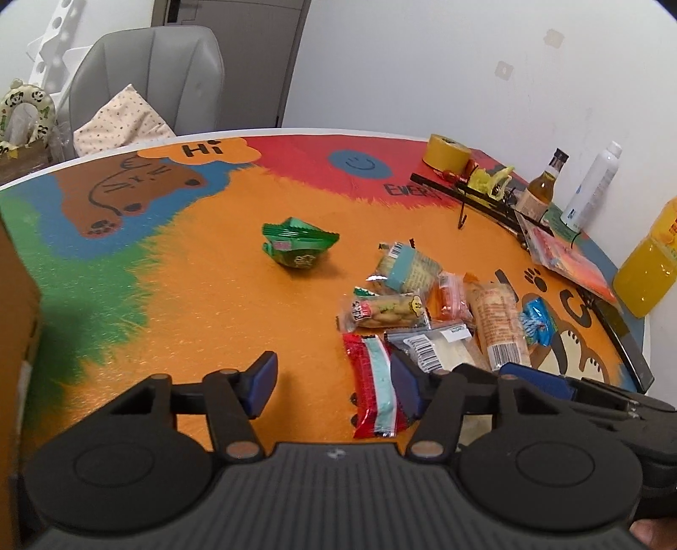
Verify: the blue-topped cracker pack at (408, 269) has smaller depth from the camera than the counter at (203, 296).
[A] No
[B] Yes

A

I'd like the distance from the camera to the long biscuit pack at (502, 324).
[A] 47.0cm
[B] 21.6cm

B

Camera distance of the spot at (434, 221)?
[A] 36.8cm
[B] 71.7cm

A

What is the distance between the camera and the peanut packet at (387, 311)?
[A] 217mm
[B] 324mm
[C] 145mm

A

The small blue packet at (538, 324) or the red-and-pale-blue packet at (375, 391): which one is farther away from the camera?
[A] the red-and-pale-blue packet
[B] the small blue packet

B

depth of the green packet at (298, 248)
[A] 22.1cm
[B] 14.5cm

A

